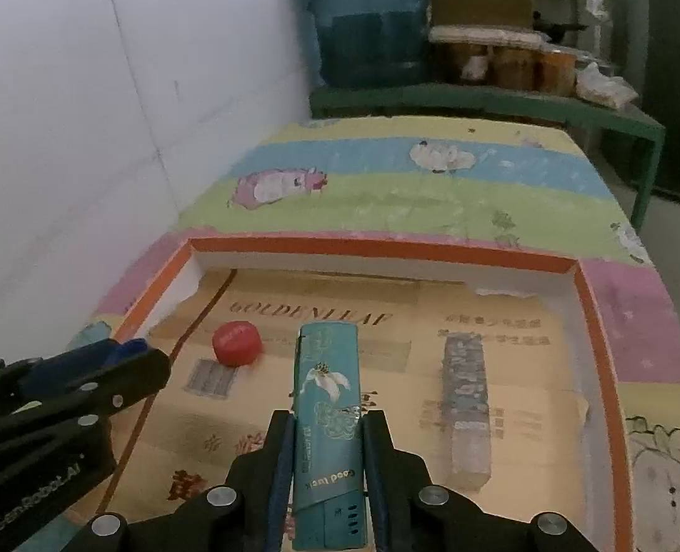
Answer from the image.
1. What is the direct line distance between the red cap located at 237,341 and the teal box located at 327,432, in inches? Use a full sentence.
As the crow flies, the red cap located at 237,341 to the teal box located at 327,432 is 4.9 inches.
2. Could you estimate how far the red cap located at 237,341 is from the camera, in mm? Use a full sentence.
The estimated depth of the red cap located at 237,341 from the camera is 223 millimeters.
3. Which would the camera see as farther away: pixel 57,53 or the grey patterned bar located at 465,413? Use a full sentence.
Of the pair pixel 57,53 and the grey patterned bar located at 465,413, the one farther out is pixel 57,53.
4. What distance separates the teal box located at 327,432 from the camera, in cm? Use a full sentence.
In camera coordinates, the teal box located at 327,432 has a depth of 11.4 centimeters.
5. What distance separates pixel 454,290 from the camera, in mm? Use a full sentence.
From the lens, pixel 454,290 is about 262 millimeters away.
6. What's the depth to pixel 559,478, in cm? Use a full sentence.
From the lens, pixel 559,478 is about 14.9 centimeters away.
